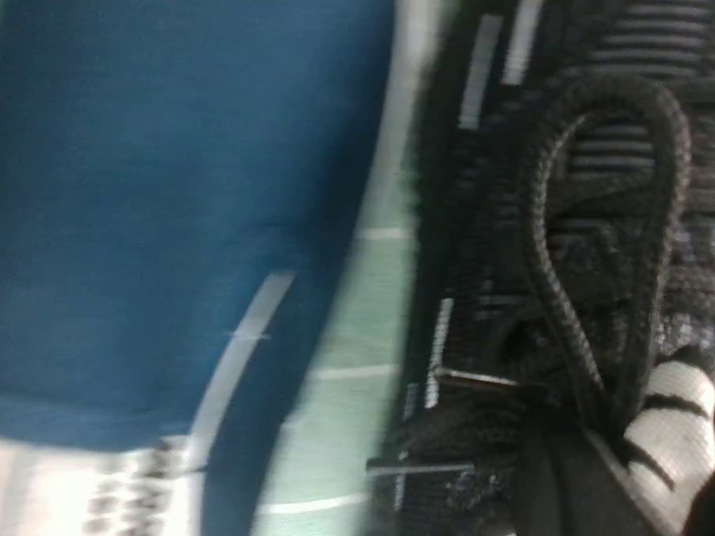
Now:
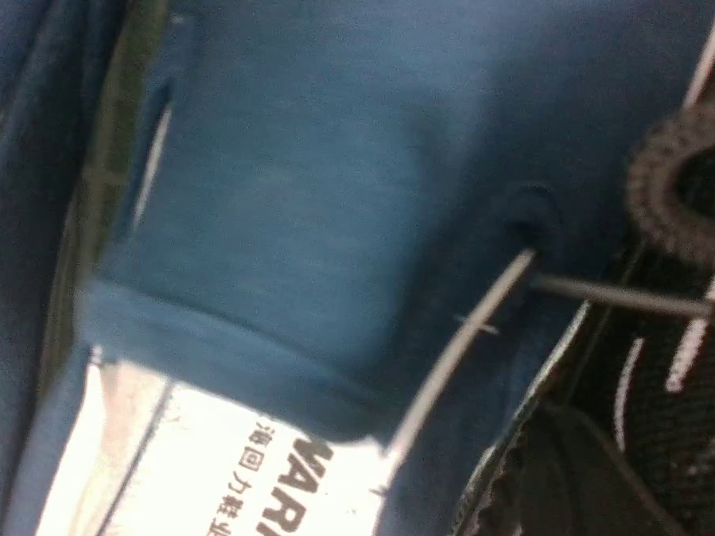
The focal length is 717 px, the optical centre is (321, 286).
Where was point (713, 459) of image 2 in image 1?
on the gripper
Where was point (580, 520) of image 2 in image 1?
on the gripper
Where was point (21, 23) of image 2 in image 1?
out of view
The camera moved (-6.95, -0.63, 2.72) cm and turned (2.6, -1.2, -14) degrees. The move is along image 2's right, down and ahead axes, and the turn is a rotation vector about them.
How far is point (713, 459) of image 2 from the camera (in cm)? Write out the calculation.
Match in image 1: it moves with the camera, so can't triangulate
Depth ≈ 9.9 cm
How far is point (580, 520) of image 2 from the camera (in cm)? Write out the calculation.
Match in image 1: it moves with the camera, so can't triangulate
Depth ≈ 8.8 cm
